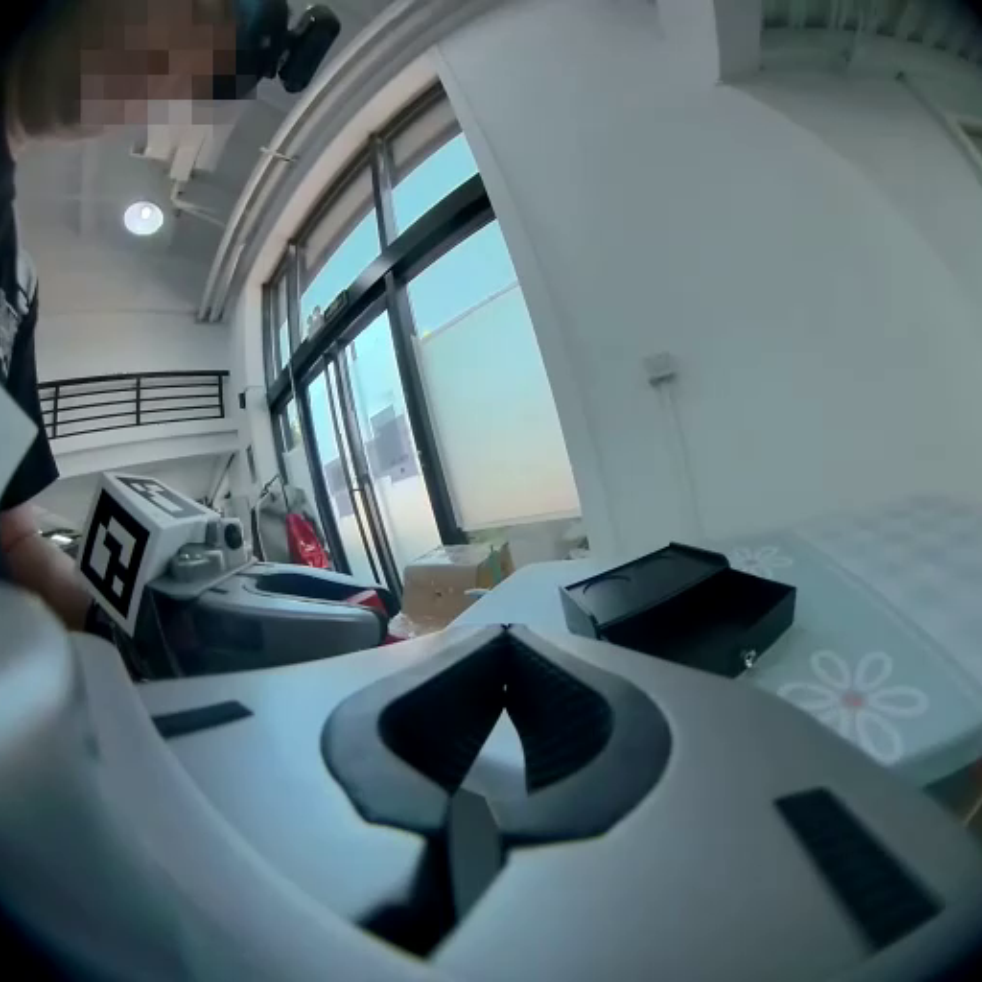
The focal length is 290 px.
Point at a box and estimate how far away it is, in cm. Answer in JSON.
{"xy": [442, 578], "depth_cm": 121.6}
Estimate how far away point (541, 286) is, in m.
0.915
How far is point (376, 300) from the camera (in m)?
1.697
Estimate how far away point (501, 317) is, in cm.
135.0
